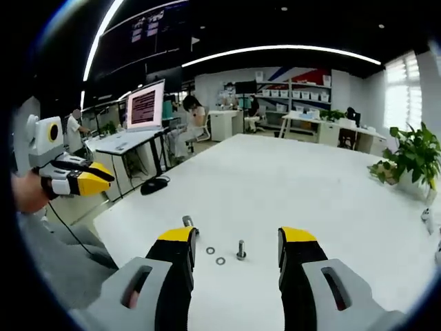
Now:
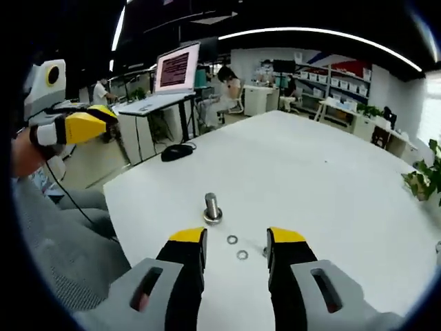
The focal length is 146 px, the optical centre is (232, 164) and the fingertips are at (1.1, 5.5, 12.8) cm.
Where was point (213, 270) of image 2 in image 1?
[197, 275]
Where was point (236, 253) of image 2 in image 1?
[215, 260]
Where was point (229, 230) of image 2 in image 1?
[207, 244]
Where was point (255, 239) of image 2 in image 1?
[230, 248]
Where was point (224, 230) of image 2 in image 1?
[203, 244]
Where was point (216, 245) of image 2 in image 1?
[197, 254]
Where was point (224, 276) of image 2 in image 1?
[209, 279]
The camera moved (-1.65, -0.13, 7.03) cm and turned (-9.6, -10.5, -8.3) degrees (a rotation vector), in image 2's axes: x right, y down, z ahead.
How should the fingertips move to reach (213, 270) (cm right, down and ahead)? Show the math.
In image 1: (197, 275)
Lens distortion: too large to triangulate
Depth ≈ 18.3 cm
Right of the camera ≈ -3.1 cm
Down from the camera ≈ 16.6 cm
Offset = (right, down, depth) − fingertips = (-3.1, 16.6, 18.3) − (1.1, 5.5, 12.8) = (-4.2, 11.1, 5.5) cm
Between the fingers? no
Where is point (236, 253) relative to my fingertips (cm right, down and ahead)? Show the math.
In image 1: (215, 260)
Lens distortion: too large to triangulate
Depth ≈ 21.2 cm
Right of the camera ≈ 0.6 cm
Down from the camera ≈ 14.8 cm
Offset = (right, down, depth) − fingertips = (0.6, 14.8, 21.2) − (1.1, 5.5, 12.8) = (-0.5, 9.3, 8.4) cm
Between the fingers? no
